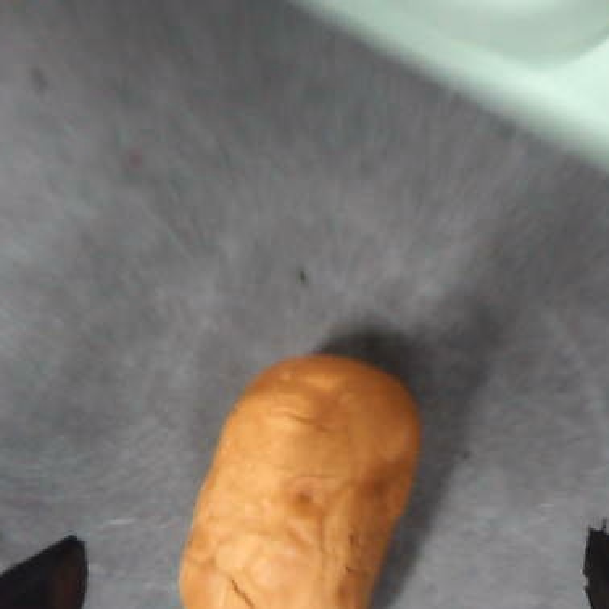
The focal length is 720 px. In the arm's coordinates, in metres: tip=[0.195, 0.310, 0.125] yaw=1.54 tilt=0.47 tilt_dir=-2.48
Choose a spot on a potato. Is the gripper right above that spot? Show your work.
Potato: at (302, 500)
Spot straight below the gripper: (433, 482)
Gap right in the image: about -0.023 m
Gap up in the image: about 0.001 m
Image right, in the arm's axes = (cos(yaw), sin(yaw)) = (cos(1.54), sin(1.54)) = (0.031, 1.000)
Image up, in the arm's axes = (-sin(yaw), cos(yaw)) = (-1.000, 0.031)
Move = gap right * image right + gap up * image up = -0.023 * (0.031, 1.000) + 0.001 * (-1.000, 0.031) = (-0.002, -0.023) m
Goal = tip + move = (0.195, 0.310) + (-0.002, -0.023) = (0.193, 0.287) m
Distance to move = sqrt((-0.002)^2 + (-0.023)^2) = 0.023 m
Lined up (within 0.02 m)? 0.023 >= 0.02, so no
